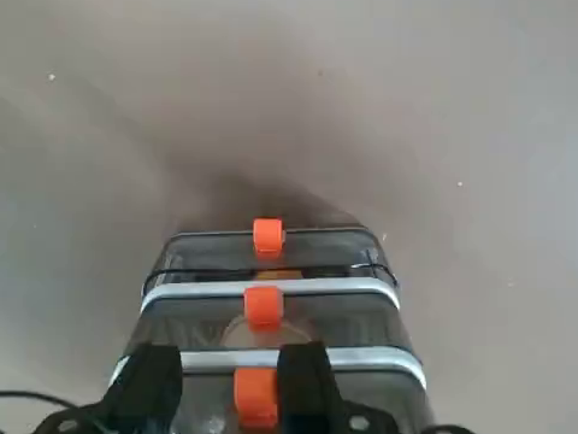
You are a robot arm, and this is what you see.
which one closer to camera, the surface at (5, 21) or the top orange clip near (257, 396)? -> the top orange clip near (257, 396)
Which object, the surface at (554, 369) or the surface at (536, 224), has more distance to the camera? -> the surface at (554, 369)
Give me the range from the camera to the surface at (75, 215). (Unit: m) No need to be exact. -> 0.27 metres
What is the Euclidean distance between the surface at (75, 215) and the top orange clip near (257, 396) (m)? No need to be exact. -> 0.17 metres
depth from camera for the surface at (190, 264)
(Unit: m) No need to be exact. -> 0.25 metres
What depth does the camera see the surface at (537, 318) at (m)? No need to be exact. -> 0.31 metres
